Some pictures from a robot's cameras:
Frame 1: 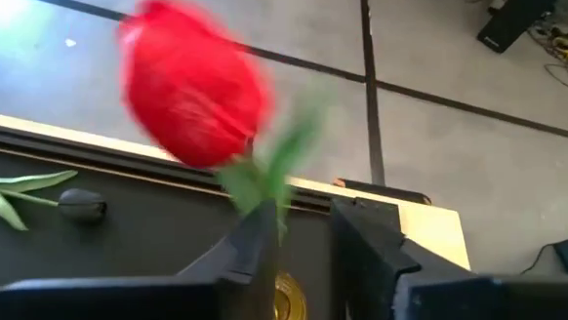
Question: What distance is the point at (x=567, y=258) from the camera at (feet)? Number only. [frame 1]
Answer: 4.6

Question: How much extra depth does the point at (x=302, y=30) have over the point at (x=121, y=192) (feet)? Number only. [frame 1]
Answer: 5.6

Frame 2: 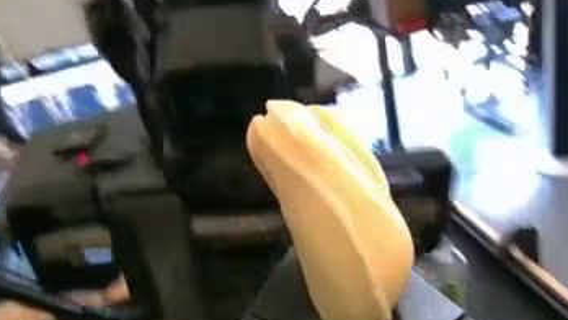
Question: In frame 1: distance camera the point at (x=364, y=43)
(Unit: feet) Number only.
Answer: 7.1

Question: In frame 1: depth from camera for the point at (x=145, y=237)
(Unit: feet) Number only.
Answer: 1.1

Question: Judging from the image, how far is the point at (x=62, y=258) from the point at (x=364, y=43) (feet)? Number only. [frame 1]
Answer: 7.2

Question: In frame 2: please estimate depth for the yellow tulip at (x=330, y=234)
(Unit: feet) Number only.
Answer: 0.3

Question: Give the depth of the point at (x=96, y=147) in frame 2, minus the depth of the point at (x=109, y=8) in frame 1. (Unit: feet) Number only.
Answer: -1.7

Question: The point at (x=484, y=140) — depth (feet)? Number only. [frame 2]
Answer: 9.5

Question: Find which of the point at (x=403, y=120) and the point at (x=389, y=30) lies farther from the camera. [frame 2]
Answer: point at (x=403, y=120)

